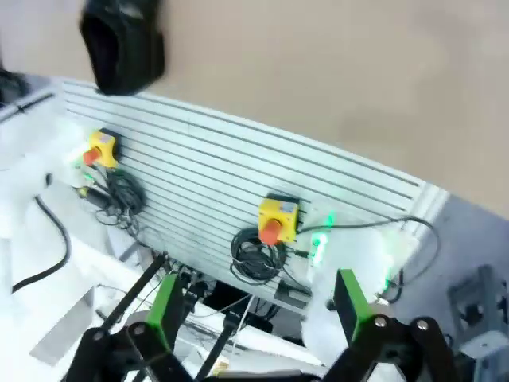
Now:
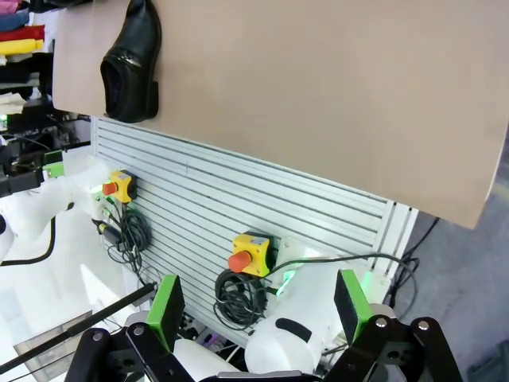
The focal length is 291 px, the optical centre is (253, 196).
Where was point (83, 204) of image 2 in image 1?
[60, 176]
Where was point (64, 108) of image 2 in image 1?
[21, 71]
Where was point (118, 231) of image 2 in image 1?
[105, 195]
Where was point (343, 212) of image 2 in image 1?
[380, 178]
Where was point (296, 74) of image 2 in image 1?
[375, 50]
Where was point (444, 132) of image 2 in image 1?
out of view
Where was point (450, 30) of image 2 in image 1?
out of view
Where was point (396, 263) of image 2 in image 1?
[424, 226]
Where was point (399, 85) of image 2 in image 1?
[487, 88]
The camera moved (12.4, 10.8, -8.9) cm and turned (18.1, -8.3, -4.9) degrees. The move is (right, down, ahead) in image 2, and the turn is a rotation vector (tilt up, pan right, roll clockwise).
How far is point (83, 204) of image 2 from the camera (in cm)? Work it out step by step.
In image 1: (60, 176)
Lens distortion: too large to triangulate
Depth: about 84.9 cm
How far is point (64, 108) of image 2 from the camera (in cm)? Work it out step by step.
In image 1: (21, 71)
Lens distortion: too large to triangulate
Depth: about 77.6 cm
